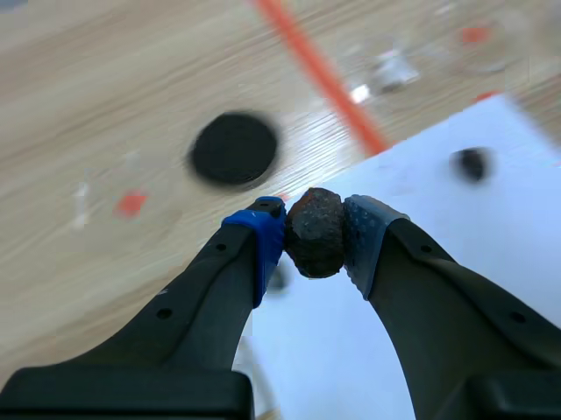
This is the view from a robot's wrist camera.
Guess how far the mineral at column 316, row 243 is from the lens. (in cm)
12 cm.
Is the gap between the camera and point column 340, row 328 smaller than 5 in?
No.
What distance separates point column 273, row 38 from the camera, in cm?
36 cm.
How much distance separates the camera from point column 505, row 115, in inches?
12 in.
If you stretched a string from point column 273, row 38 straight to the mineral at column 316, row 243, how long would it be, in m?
0.31 m.
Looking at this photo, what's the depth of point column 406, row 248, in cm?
10 cm.
